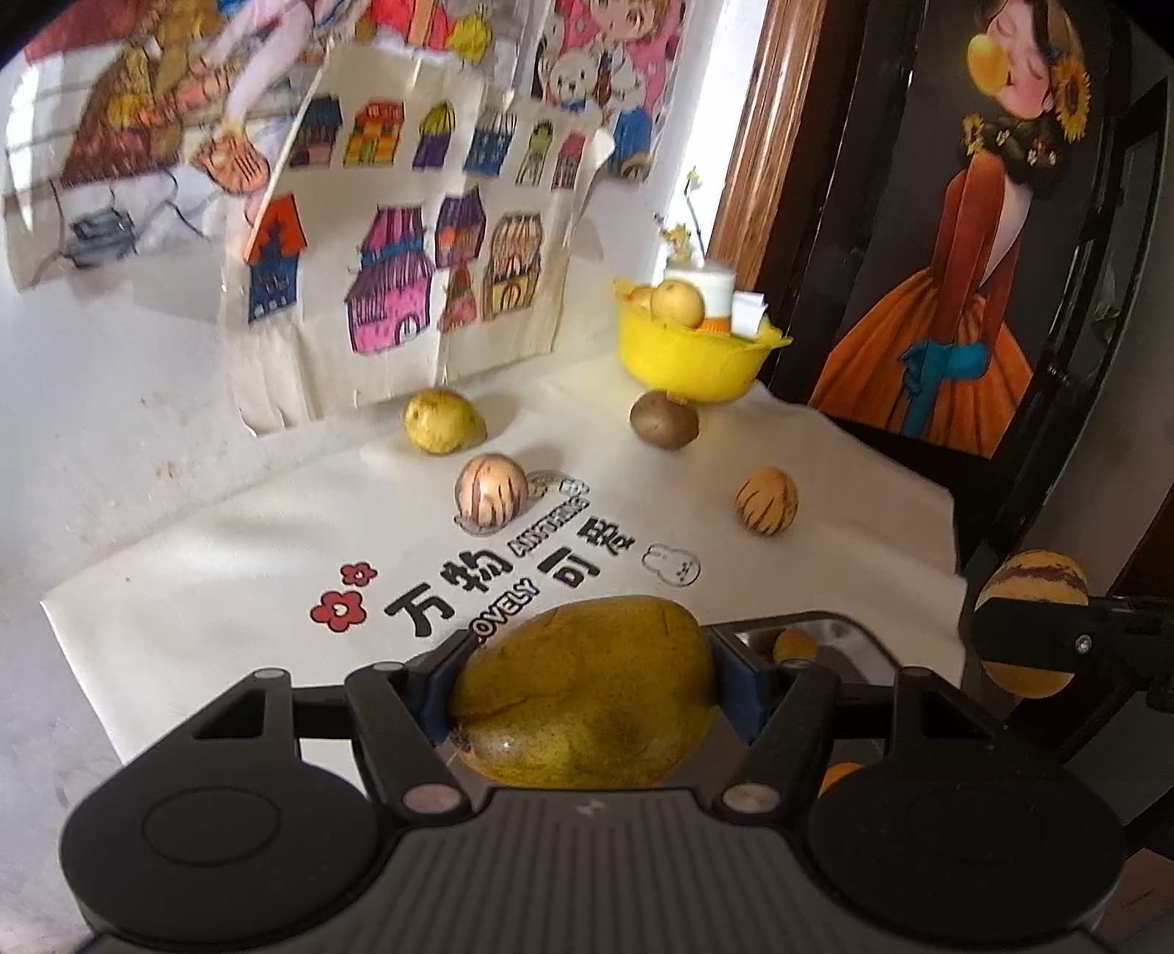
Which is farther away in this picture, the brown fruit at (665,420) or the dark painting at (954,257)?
the dark painting
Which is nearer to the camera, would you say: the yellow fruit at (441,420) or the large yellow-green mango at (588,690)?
the large yellow-green mango
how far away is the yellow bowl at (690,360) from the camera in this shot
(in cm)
55.3 centimetres
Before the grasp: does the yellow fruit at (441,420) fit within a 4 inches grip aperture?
yes
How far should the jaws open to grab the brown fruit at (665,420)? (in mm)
65 millimetres
